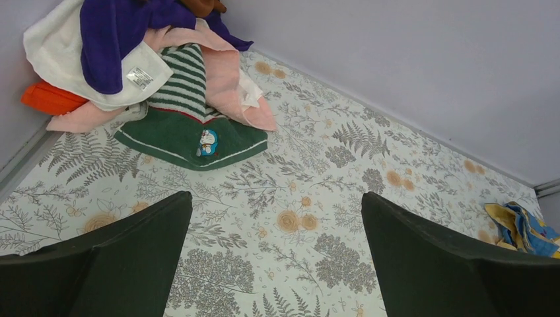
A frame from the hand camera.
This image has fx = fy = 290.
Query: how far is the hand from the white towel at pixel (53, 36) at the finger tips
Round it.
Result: ~0.41 metres
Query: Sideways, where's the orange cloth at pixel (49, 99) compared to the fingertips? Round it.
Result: left 0.31 metres
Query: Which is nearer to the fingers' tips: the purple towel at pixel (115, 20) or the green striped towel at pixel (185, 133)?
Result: the green striped towel
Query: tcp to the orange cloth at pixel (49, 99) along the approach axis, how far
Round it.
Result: ~0.22 metres
